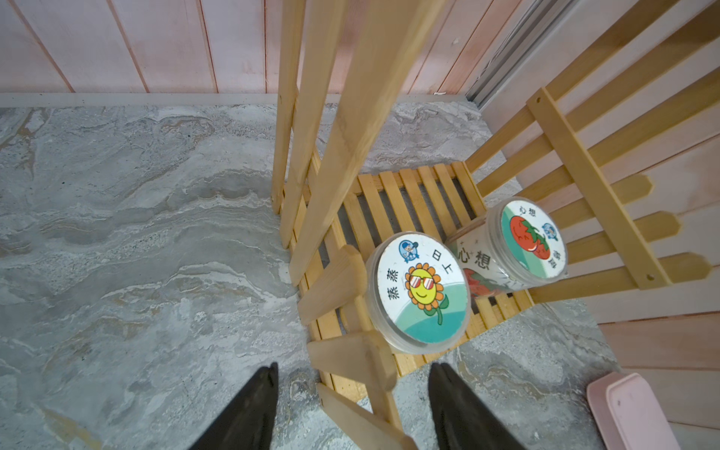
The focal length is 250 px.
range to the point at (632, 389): 31.7 cm.
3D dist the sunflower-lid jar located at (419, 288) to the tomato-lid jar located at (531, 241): 13.3 cm.
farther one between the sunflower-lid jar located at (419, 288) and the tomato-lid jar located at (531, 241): The tomato-lid jar.
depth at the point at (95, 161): 24.5 cm.
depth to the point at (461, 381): 8.0 cm.
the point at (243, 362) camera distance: 22.0 cm.
